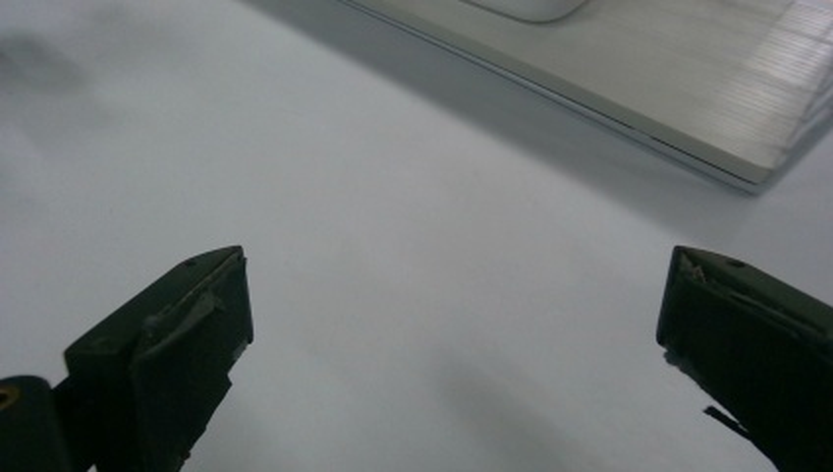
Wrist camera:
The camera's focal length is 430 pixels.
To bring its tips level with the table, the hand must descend 65mm.
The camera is 162mm above the table.
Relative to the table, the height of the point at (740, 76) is 16mm.
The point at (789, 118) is 16mm above the table.
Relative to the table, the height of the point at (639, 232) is 0mm.
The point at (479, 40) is 16mm above the table.
